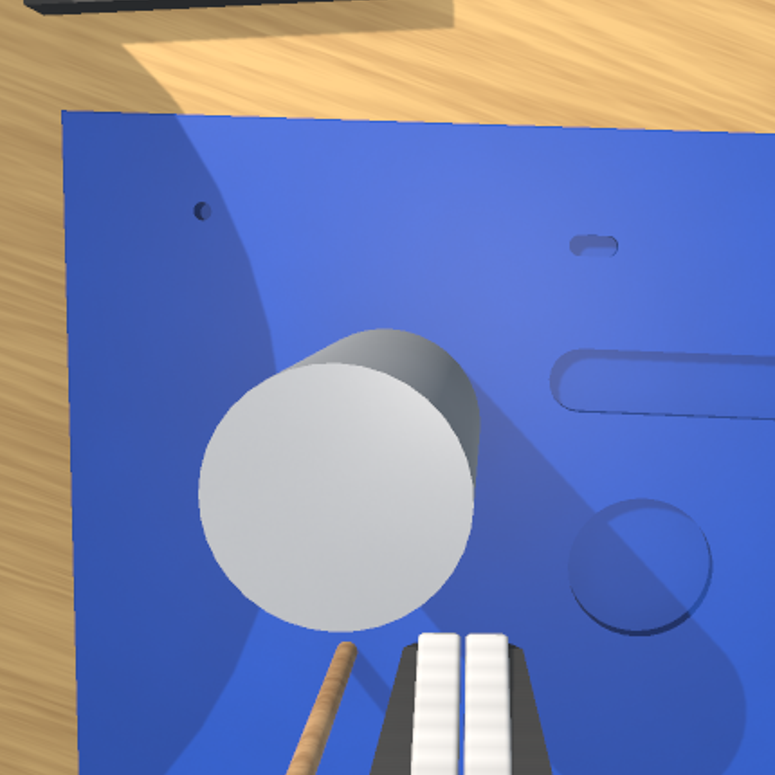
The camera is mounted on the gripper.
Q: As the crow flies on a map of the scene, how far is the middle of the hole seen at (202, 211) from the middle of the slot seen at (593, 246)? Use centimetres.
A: 10
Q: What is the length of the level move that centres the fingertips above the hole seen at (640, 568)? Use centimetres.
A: 5
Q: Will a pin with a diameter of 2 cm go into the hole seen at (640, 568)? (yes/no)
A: yes
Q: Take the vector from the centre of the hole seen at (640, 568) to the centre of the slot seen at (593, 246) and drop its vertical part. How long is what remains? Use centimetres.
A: 8
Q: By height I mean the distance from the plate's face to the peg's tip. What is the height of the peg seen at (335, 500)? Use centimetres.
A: 7
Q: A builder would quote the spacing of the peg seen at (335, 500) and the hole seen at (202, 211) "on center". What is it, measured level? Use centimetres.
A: 7
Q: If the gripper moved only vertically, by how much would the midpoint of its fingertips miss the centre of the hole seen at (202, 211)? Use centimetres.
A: 9
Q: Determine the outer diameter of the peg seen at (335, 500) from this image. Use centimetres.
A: 5
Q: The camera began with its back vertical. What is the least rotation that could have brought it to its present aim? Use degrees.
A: 79
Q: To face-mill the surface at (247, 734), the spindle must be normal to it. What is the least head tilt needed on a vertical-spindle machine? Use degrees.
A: 0
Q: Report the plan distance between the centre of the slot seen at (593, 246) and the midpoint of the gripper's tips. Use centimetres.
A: 6
